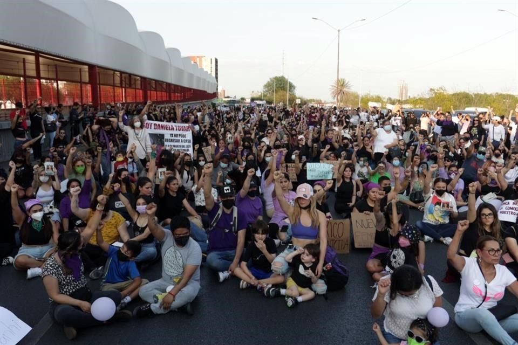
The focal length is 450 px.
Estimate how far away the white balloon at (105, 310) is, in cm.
462.1
